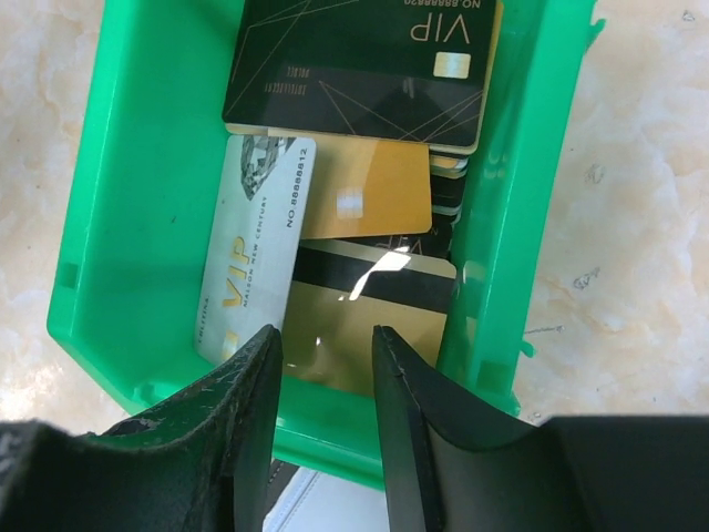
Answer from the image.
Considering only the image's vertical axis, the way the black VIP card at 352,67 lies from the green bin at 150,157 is up.
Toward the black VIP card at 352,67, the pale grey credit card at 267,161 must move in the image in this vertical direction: up.
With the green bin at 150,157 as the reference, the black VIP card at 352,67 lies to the right in the picture.
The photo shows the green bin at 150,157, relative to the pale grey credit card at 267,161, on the left.
